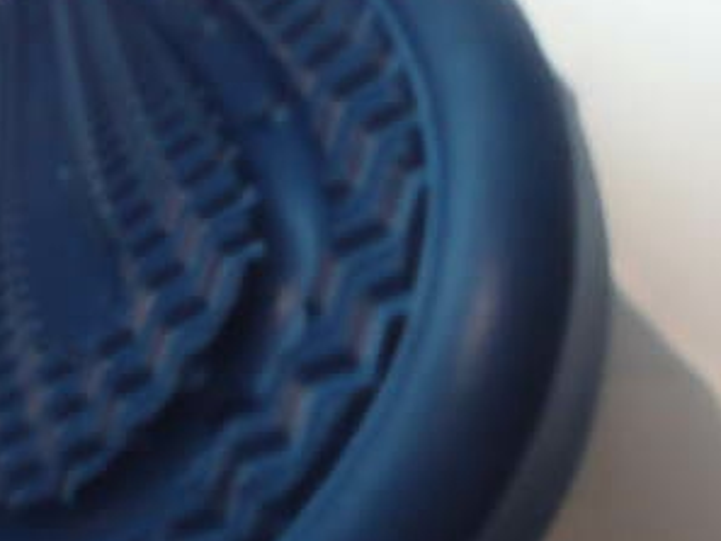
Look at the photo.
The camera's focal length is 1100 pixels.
Q: Is the point at (663, 66) more remote from the camera than the point at (474, 246)? (Y/N)
A: Y
Q: Looking at this photo, is the point at (656, 129) farther from the camera than the point at (411, 440)? (Y/N)
A: Y
Q: 40 mm — is the point at (479, 403) closer than that to the camera? (Y/N)
A: N
Q: How far is it from the point at (705, 127) over to the point at (710, 13) (millimeters)?
A: 20 mm
Q: the depth at the point at (705, 127) (millimeters)?
A: 187 mm
Q: From this vantage point, how far off is the point at (710, 13) (millimeters)?
A: 191 mm
